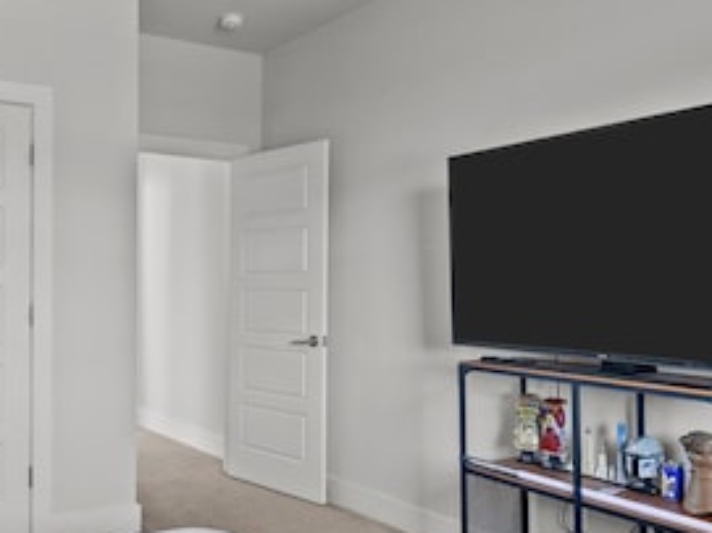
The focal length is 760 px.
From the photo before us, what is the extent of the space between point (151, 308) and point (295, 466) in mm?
2642

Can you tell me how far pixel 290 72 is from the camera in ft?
15.6

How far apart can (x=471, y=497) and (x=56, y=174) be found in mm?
2329

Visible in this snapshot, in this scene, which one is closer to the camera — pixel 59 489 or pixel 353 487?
pixel 59 489

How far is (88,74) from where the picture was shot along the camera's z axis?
139 inches

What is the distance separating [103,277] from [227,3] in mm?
1634

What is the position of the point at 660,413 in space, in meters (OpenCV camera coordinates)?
(1.05, 0.53, 3.02)

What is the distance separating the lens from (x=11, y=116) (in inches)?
130

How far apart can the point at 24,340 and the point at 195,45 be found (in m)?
2.26

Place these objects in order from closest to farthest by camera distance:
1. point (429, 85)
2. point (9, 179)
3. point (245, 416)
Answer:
point (9, 179) < point (429, 85) < point (245, 416)

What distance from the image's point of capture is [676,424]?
2.98 m

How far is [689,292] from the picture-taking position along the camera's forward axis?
269 cm

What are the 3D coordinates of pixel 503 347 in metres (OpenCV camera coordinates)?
(0.56, 0.33, 3.28)

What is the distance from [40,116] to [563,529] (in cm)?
289

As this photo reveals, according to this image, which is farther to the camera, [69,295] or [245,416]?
[245,416]

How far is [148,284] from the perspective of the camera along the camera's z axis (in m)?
6.57

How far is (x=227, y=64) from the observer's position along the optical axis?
4.85 m

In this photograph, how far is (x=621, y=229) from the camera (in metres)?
2.88

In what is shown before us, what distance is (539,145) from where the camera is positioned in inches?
123

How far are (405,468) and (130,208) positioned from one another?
1.90m

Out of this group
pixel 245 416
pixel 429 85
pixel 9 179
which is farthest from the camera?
pixel 245 416

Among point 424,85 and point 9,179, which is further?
point 424,85

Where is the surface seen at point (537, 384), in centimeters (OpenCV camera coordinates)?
(73, 51, 348)
